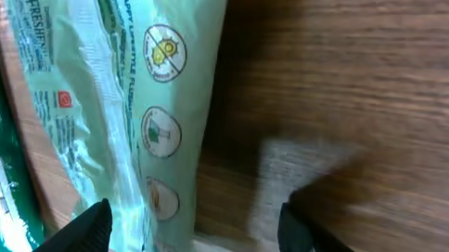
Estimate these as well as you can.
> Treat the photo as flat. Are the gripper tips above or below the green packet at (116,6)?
The gripper tips appear below the green packet at (116,6) in the photo.
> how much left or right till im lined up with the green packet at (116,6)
About 1.8 cm left.
